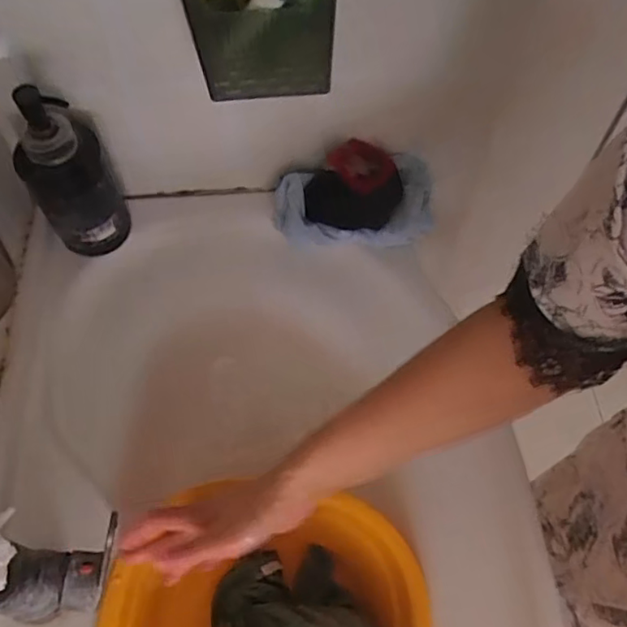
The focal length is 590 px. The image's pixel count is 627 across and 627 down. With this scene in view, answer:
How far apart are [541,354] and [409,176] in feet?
1.081

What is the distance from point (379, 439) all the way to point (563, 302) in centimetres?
15.6

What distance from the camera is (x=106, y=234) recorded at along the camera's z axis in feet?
2.074

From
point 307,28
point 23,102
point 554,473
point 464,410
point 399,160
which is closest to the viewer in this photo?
point 464,410

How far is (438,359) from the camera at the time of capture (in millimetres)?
423

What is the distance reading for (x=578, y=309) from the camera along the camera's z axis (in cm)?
35.3

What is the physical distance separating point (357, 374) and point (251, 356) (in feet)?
0.441

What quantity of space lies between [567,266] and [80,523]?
467 mm

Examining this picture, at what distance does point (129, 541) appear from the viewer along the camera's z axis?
0.469 metres

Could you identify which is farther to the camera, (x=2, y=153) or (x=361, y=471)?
(x=2, y=153)

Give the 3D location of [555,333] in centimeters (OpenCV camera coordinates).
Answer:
(15.2, 1.3, 37.5)

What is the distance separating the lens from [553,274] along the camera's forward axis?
0.360m

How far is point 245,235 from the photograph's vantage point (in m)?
0.669

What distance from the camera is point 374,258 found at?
663 mm

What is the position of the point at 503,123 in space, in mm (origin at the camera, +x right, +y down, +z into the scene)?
(225, -224, 721)

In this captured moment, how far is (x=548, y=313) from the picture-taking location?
1.229ft

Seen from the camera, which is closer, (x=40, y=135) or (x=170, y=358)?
(x=40, y=135)

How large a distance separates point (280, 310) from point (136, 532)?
0.981 feet

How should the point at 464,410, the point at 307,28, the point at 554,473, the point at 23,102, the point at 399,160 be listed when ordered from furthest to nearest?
the point at 399,160 → the point at 554,473 → the point at 23,102 → the point at 307,28 → the point at 464,410

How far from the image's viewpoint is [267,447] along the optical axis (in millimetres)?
709

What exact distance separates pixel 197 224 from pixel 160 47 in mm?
198

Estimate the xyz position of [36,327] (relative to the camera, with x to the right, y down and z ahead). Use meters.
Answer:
(-0.285, 0.016, 0.607)

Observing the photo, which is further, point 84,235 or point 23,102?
point 84,235
